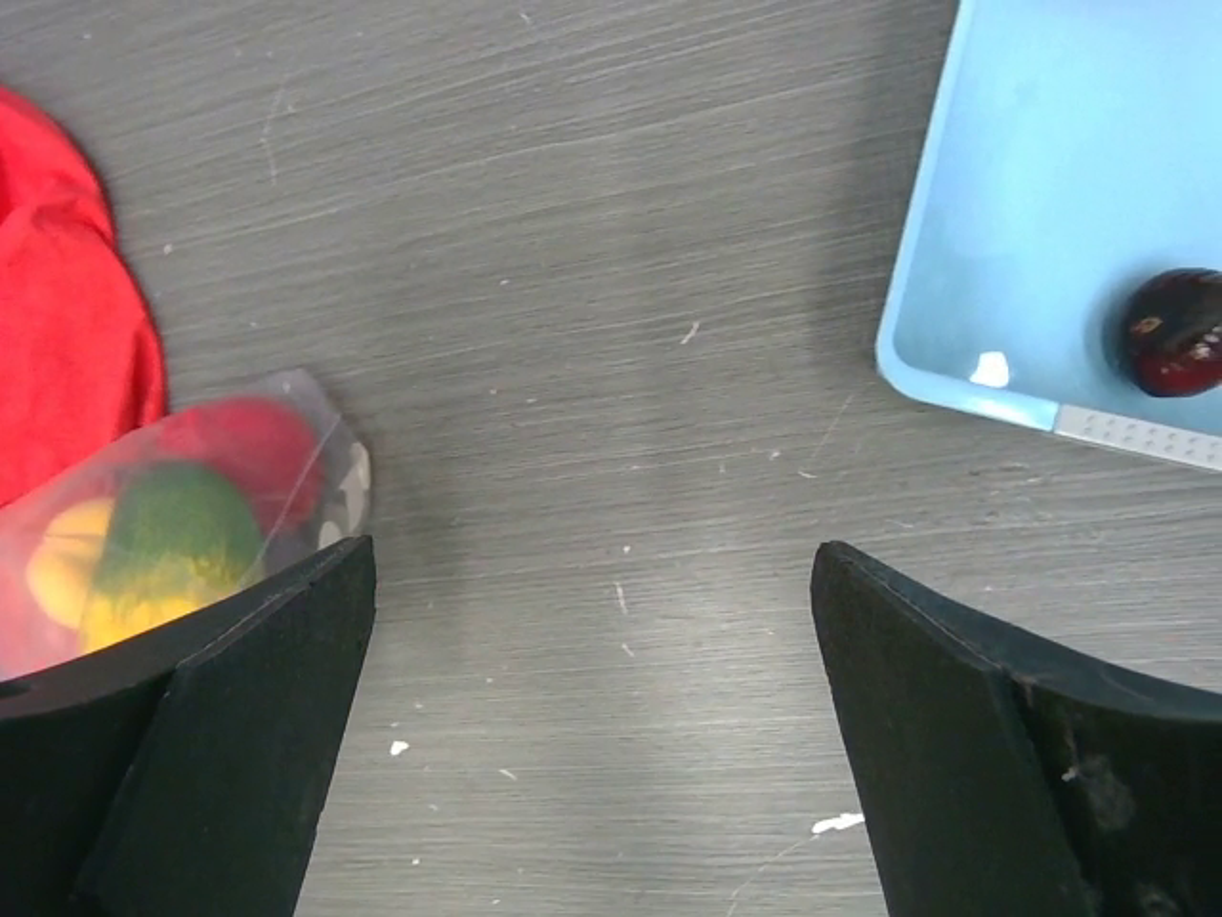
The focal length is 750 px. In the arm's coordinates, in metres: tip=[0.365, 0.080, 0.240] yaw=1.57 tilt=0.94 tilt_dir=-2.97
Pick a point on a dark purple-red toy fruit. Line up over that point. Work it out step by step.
Dark purple-red toy fruit: at (1171, 331)
Going straight down, the gripper lands at: (702, 522)
Gap right in the picture: about 0.186 m
Gap up in the picture: about 0.077 m
Picture right, in the arm's axes = (cos(yaw), sin(yaw)) = (cos(1.57), sin(1.57)) = (0.001, 1.000)
Picture up, in the arm's axes = (-sin(yaw), cos(yaw)) = (-1.000, 0.001)
Move = gap right * picture right + gap up * picture up = 0.186 * (0.001, 1.000) + 0.077 * (-1.000, 0.001) = (-0.077, 0.186) m
Target = tip + move = (0.365, 0.080) + (-0.077, 0.186) = (0.288, 0.266) m
Length of the move = sqrt((-0.077)^2 + 0.186^2) = 0.201 m
Lined up to begin with (within 0.02 m)? 0.201 >= 0.02, so no
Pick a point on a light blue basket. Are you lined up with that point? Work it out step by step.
Light blue basket: at (1032, 172)
Going straight down, the gripper lands at: (702, 522)
Gap right in the picture: about 0.149 m
Gap up in the picture: about 0.158 m
Picture right, in the arm's axes = (cos(yaw), sin(yaw)) = (cos(1.57), sin(1.57)) = (0.001, 1.000)
Picture up, in the arm's axes = (-sin(yaw), cos(yaw)) = (-1.000, 0.001)
Move = gap right * picture right + gap up * picture up = 0.149 * (0.001, 1.000) + 0.158 * (-1.000, 0.001) = (-0.158, 0.149) m
Target = tip + move = (0.365, 0.080) + (-0.158, 0.149) = (0.207, 0.229) m
Length of the move = sqrt((-0.158)^2 + 0.149^2) = 0.217 m
Lined up (within 0.02 m)? 0.217 >= 0.02, so no
